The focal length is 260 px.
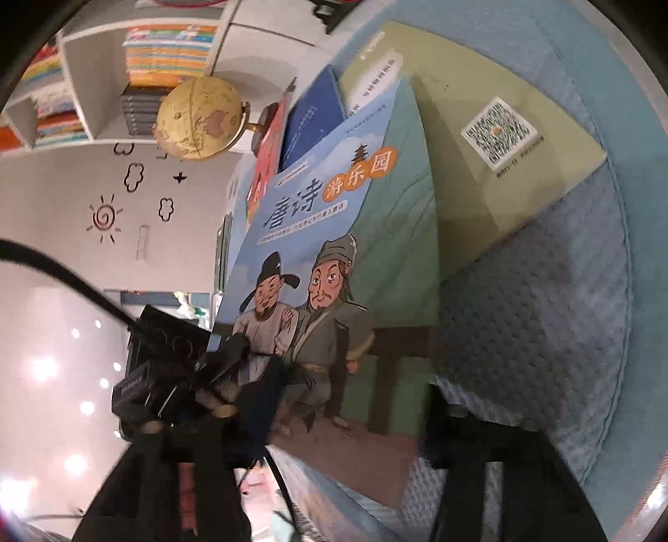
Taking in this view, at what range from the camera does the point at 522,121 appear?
0.07 metres

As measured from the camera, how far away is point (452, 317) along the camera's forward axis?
0.356ft

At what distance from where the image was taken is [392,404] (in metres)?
0.08

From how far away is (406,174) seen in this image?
0.10 m

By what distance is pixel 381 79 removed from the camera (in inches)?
5.52

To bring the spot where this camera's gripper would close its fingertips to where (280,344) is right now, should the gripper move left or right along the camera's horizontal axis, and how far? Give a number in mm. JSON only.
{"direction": "left", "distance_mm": 30}

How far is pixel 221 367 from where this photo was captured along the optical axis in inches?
5.47

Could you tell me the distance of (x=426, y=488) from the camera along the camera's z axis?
10.8 centimetres

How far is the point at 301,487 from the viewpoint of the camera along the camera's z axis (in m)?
0.25

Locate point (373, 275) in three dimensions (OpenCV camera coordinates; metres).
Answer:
(0.015, -0.008, 0.103)

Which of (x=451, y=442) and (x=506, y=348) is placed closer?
(x=451, y=442)

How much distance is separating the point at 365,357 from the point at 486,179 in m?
0.09

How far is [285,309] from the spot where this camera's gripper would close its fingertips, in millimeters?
42

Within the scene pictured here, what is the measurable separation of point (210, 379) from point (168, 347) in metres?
0.11

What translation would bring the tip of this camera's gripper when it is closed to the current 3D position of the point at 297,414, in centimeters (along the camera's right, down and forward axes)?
(-2.0, 2.0, -1.7)

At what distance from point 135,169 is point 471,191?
219.0cm

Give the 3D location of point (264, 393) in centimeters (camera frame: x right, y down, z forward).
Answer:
(-2.8, 3.7, 9.1)

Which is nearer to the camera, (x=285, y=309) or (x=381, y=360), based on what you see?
(x=381, y=360)

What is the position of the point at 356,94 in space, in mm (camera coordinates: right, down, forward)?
(16, -167, 166)

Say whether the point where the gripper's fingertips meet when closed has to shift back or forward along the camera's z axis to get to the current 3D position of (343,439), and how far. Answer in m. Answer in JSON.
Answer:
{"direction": "back", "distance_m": 0.039}

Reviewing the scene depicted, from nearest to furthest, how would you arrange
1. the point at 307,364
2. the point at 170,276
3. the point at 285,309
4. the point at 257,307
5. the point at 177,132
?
the point at 307,364 → the point at 285,309 → the point at 257,307 → the point at 177,132 → the point at 170,276

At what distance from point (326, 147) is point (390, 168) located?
81 mm

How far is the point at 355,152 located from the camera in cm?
13.7

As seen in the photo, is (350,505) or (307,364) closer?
(307,364)

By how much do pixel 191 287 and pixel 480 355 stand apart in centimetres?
194.7

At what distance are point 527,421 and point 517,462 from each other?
0.104 feet

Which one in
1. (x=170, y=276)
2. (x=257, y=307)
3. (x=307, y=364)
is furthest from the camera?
(x=170, y=276)
